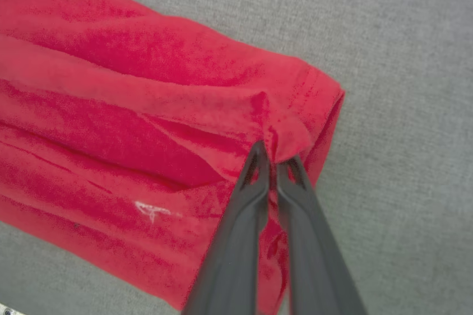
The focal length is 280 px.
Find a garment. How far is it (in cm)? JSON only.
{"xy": [94, 106], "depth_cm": 14.6}
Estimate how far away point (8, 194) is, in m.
0.148
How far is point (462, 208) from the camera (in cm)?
14.2
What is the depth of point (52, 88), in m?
0.145
